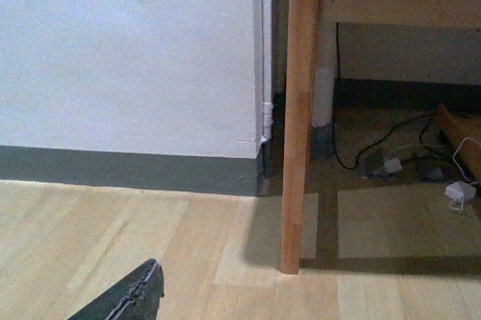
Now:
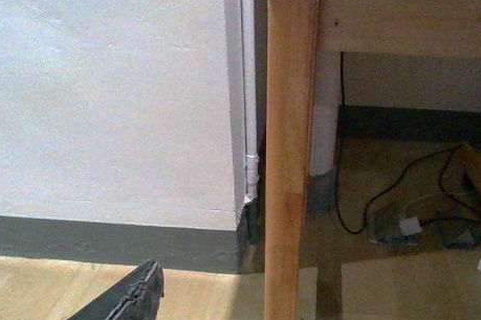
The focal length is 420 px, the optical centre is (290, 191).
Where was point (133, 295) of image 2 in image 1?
on the gripper
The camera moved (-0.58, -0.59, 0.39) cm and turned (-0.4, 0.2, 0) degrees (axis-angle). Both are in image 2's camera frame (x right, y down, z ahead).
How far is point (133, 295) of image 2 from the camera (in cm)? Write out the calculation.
Match in image 1: it moves with the camera, so can't triangulate
Depth by eye ≈ 8.6 cm
